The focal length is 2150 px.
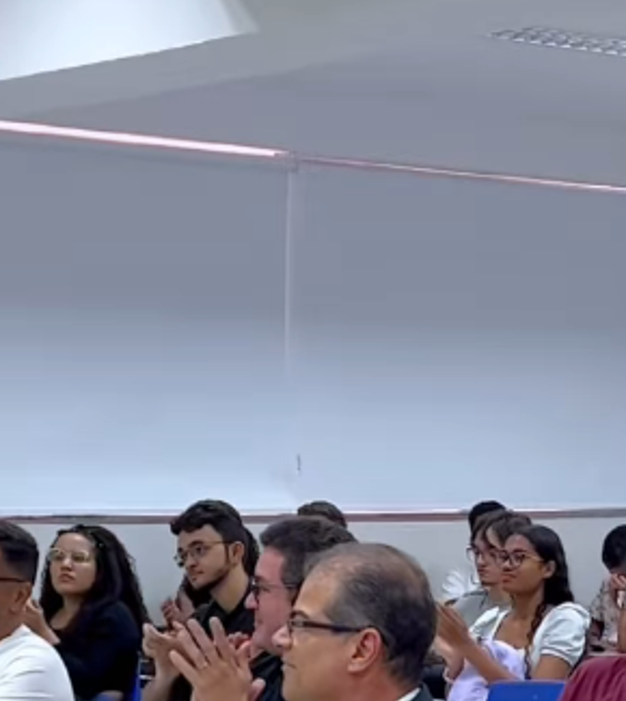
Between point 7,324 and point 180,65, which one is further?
point 7,324

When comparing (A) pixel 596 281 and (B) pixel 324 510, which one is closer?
(B) pixel 324 510

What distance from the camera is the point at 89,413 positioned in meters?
9.73

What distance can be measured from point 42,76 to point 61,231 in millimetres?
3805

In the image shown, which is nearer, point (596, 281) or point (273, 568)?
point (273, 568)

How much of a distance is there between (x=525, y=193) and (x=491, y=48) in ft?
6.46

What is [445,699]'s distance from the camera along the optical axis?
21.8ft

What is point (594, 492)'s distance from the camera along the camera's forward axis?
37.2 ft

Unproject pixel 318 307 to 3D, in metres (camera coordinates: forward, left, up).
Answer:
(10.41, -0.03, 0.21)

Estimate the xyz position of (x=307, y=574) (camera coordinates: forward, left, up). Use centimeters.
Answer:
(315, 1, -33)

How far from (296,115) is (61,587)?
3713 mm

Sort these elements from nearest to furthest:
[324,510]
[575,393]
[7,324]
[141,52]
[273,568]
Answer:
1. [273,568]
2. [141,52]
3. [324,510]
4. [7,324]
5. [575,393]

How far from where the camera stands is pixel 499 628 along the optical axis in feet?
22.8

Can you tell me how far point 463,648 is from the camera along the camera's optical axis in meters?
6.17

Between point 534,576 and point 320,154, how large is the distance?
3957 millimetres

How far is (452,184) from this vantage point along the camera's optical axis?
428 inches

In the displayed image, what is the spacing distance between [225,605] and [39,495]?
3.01 m

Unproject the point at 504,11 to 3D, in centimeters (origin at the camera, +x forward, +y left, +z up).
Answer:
(493, -44, 77)

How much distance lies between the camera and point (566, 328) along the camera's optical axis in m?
11.3

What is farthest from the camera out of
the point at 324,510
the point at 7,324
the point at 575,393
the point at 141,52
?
the point at 575,393

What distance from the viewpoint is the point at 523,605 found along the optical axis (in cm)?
689

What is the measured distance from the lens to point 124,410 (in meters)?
9.83

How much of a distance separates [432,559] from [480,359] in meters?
1.11
